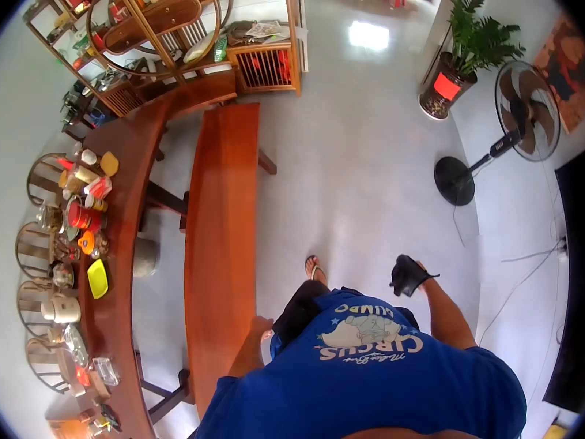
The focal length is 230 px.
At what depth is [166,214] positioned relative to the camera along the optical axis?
5.272ft

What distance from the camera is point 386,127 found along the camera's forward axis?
154.7 cm

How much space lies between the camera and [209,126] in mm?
1180

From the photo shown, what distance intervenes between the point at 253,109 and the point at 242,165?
0.372 meters

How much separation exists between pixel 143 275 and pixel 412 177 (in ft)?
7.018

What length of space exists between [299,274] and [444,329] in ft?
3.629

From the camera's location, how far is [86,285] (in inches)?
29.43

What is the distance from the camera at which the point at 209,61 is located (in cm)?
129.4

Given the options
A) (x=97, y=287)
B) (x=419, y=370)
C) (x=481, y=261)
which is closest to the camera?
(x=419, y=370)

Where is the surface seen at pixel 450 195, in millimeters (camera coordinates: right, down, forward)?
(1206, -192, 1405)

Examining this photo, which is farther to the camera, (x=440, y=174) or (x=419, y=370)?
(x=440, y=174)

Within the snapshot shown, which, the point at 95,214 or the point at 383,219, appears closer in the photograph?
the point at 95,214

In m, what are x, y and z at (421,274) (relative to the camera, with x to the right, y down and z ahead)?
(0.396, 0.167, 0.596)

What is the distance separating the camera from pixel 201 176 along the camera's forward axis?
44.49 inches

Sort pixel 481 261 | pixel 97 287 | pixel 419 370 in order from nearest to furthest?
pixel 419 370 → pixel 97 287 → pixel 481 261

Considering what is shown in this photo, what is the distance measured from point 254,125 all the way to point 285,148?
47.0 cm

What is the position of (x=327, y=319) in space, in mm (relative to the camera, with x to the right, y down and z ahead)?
(64, 181, 374)

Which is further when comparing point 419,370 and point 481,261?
point 481,261

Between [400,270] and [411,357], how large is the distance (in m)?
0.506

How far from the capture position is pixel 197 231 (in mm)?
1060

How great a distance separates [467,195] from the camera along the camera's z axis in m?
1.362

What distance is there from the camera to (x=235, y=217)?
3.441 feet

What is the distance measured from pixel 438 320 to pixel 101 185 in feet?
4.610
